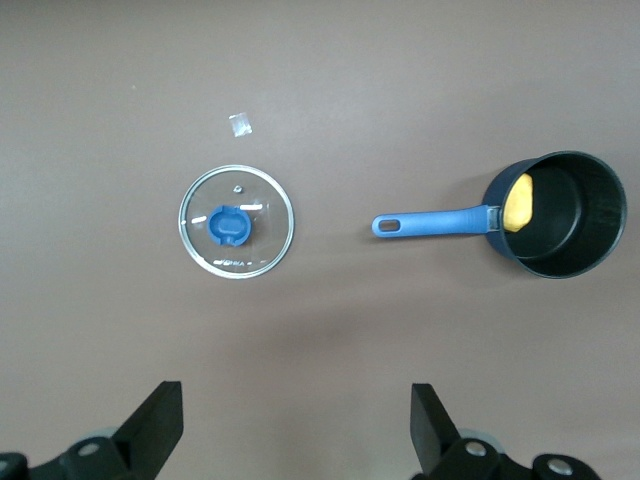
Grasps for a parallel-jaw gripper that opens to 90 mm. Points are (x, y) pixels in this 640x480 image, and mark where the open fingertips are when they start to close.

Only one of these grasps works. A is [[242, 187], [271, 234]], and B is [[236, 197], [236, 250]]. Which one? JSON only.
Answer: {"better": "B", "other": "slips"}

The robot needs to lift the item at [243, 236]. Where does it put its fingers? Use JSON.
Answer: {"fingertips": [[219, 199], [245, 247]]}

